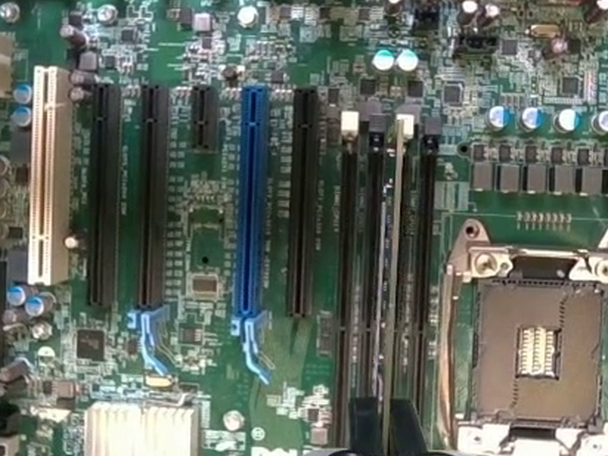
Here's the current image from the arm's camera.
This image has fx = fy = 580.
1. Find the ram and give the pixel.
(393, 279)
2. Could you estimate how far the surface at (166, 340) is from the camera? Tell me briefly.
24.7 cm.
